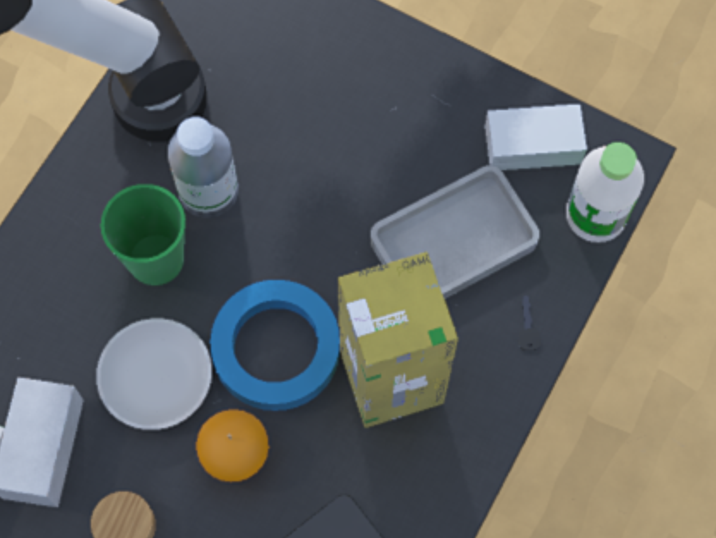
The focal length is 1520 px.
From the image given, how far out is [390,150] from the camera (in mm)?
1437

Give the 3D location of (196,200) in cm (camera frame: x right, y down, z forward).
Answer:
(-14.5, -6.2, 137.5)

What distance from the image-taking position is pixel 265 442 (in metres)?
1.306

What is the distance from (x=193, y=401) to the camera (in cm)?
134.5

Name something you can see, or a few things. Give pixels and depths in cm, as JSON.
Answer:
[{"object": "block", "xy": [534, 136], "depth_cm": 140.5}]

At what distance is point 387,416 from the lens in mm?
1335

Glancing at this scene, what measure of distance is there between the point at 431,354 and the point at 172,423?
27.0 centimetres

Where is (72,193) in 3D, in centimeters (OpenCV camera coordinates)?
(-26.5, -7.1, 142.2)

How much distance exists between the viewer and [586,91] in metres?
2.167

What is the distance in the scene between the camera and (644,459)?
78.42 inches

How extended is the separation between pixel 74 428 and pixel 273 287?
8.33 inches

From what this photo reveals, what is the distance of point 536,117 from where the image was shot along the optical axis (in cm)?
141.1

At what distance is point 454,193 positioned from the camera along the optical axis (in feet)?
4.643
